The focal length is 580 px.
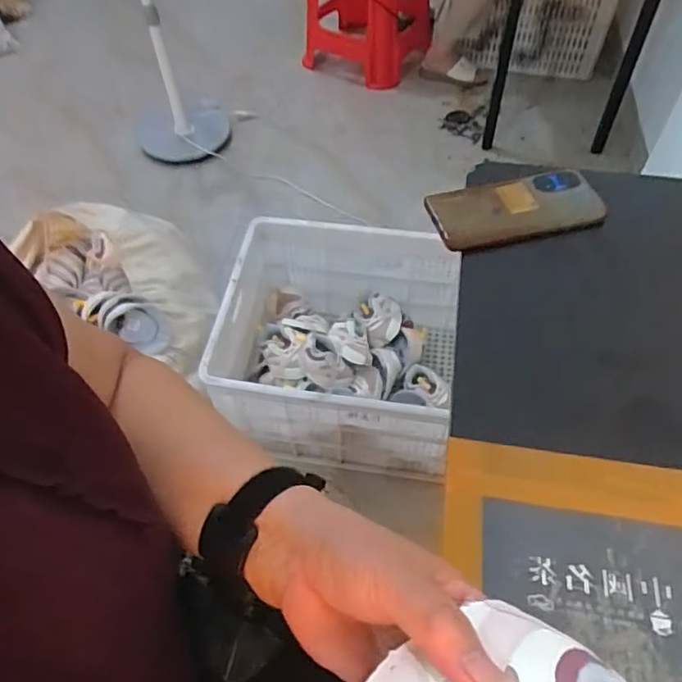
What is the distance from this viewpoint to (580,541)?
38.0 cm

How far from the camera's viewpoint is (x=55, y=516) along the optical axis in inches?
9.96

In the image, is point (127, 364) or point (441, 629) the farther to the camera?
point (127, 364)

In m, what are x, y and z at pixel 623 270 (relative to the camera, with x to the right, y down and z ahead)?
(0.258, -0.064, 0.525)

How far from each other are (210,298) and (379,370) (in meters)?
0.401

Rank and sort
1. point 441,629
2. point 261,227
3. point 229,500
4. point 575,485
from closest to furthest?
point 441,629, point 229,500, point 575,485, point 261,227

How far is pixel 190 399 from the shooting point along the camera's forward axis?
394mm

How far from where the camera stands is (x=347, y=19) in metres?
2.082

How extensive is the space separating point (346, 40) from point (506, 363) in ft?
6.104

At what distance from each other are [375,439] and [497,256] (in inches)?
23.60

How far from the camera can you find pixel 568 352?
0.483 m

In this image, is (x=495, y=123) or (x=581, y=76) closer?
(x=495, y=123)

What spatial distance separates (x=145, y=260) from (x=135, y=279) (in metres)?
0.049

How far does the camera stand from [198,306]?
1.237 meters

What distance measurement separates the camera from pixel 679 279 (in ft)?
1.661

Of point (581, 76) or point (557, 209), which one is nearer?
point (557, 209)

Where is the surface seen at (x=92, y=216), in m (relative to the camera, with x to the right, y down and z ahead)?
(-0.571, -0.285, 1.319)

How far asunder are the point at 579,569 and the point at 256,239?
101.3 centimetres

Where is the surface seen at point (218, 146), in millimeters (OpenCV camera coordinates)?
(-421, -669, 1975)

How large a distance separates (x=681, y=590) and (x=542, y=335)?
213mm

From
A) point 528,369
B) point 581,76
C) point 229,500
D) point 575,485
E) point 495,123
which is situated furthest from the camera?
point 581,76

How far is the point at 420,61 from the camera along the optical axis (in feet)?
6.849

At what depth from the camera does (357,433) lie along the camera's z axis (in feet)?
3.547
